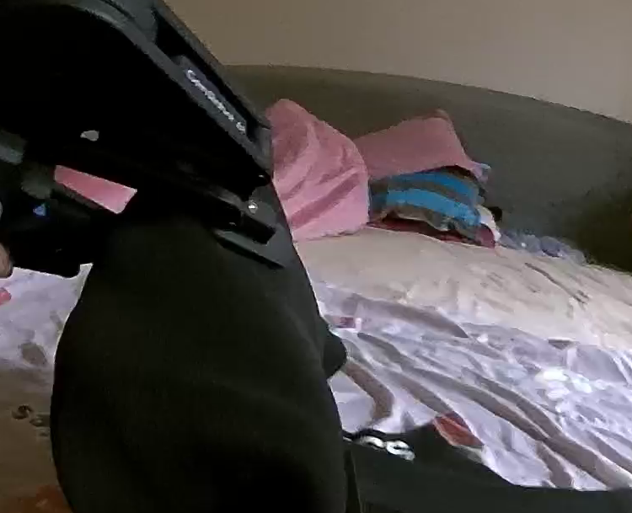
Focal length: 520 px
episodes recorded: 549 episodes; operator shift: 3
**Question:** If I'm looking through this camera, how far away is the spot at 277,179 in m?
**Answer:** around 1.25 metres

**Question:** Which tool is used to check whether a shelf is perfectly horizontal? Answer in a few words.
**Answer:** a spirit level

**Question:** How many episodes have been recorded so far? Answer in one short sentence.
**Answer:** 549 episodes have been recorded so far.

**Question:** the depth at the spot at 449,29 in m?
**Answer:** around 2.13 metres

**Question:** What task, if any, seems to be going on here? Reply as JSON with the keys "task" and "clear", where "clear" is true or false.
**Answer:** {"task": "someone in dark clothes is on or by a bed with a black device, with no definite task visible", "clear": false}

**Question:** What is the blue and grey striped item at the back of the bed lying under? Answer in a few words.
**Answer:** a pink pillow or cloth

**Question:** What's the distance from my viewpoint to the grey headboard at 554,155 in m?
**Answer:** around 1.88 metres

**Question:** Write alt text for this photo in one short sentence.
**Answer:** A black-clothed leg and a black device in front of an unmade bed with pink and striped bedding.

